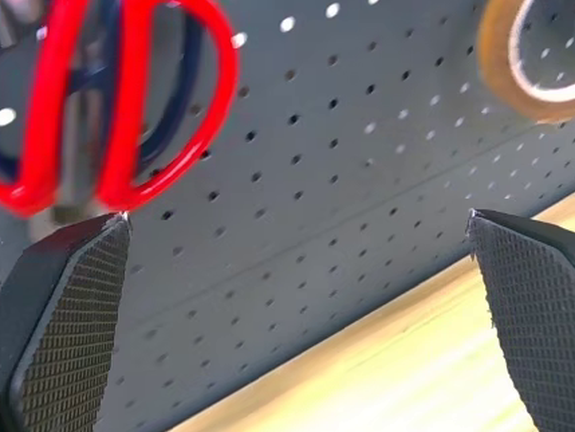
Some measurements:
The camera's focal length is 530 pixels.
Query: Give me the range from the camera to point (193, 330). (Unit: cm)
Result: Around 30.8 cm.
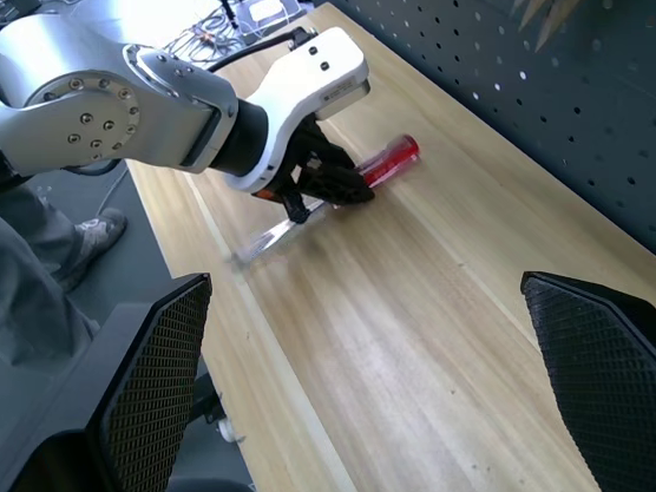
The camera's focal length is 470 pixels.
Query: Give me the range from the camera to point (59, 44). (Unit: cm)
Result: Around 20.8 cm.
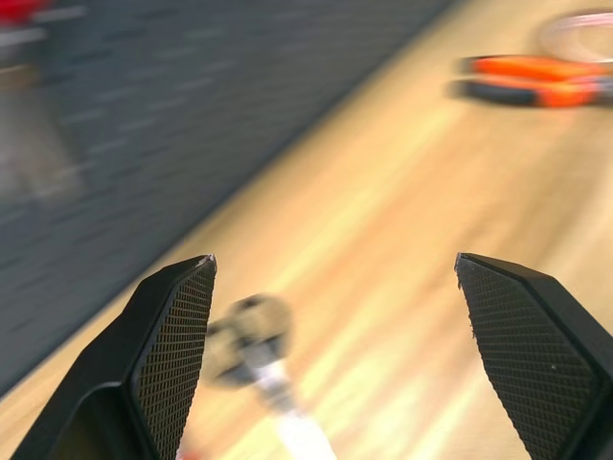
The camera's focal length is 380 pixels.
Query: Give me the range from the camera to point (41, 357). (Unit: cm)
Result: Around 29.9 cm.
